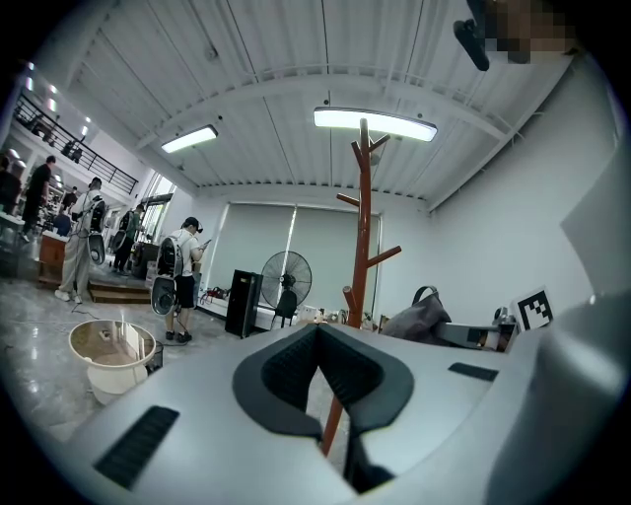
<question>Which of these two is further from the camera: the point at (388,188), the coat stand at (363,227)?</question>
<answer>The point at (388,188).</answer>
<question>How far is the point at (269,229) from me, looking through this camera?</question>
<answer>About 293 centimetres.</answer>
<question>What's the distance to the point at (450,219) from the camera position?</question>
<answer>About 203 centimetres.</answer>
